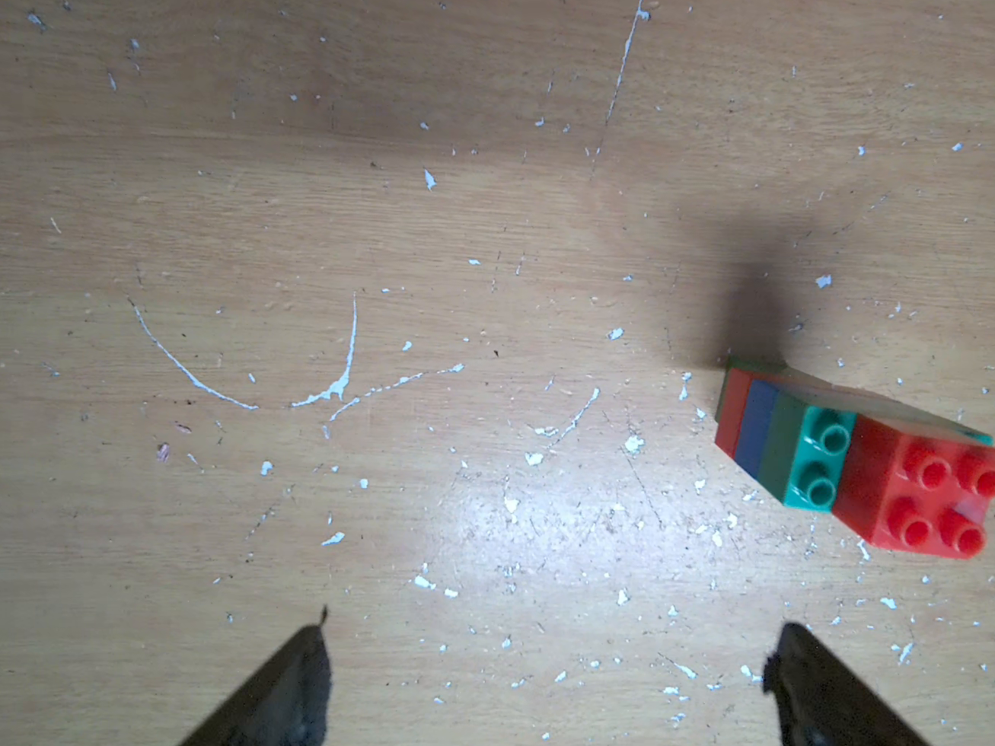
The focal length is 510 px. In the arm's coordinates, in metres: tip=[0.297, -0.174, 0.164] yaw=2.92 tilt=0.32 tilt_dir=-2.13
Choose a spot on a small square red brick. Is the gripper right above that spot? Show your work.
Small square red brick: at (920, 485)
Where the gripper would land: (498, 409)
Error right in the picture: about 0.107 m
Error up in the picture: about 0.010 m (measured in the arm's xy plane; from this camera angle, the point appears below the landing spot)
Picture right, in the arm's axes = (cos(yaw), sin(yaw)) = (cos(2.92), sin(2.92)) = (-0.976, 0.220)
Picture up, in the arm's axes = (-sin(yaw), cos(yaw)) = (-0.220, -0.976)
Move = error right * picture right + error up * picture up = 0.107 * (-0.976, 0.220) + 0.010 * (-0.220, -0.976) = (-0.107, 0.014) m
Goal = tip + move = (0.297, -0.174) + (-0.107, 0.014) = (0.190, -0.160) m
Distance to move = sqrt((-0.107)^2 + 0.014^2) = 0.108 m
Lined up (within 0.02 m)? 0.108 >= 0.02, so no
